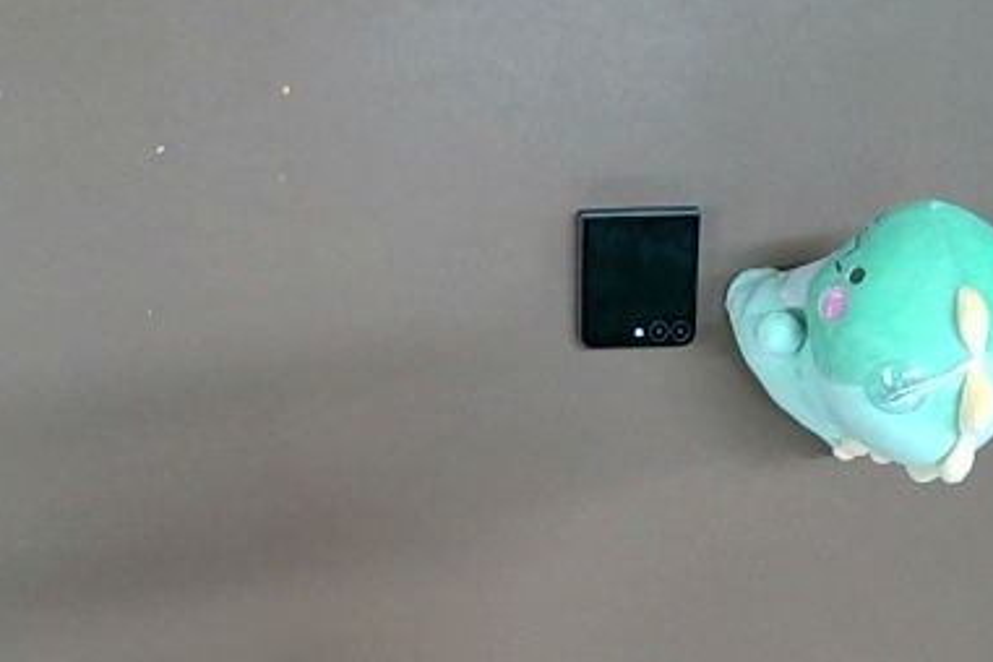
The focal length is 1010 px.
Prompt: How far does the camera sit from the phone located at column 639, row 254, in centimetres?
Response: around 60.1 cm

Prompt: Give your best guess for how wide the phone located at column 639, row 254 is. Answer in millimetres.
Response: around 70 mm

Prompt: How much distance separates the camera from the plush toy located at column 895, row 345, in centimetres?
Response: around 45.2 cm

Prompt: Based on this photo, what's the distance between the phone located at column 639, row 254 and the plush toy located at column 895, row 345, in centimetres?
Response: around 18.5 cm

